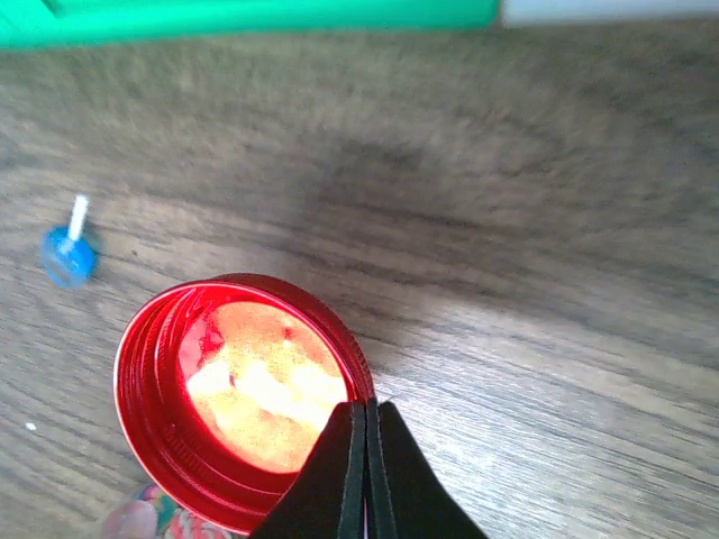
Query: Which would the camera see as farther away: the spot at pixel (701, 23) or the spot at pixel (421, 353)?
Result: The spot at pixel (421, 353)
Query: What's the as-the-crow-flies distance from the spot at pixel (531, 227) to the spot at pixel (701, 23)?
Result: 2.2 inches
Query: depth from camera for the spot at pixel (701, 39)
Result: 3.7 inches
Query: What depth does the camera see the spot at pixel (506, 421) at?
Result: 5.0 inches
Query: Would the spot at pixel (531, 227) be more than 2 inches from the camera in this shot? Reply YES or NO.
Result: YES
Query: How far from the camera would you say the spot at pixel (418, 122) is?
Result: 4.7 inches
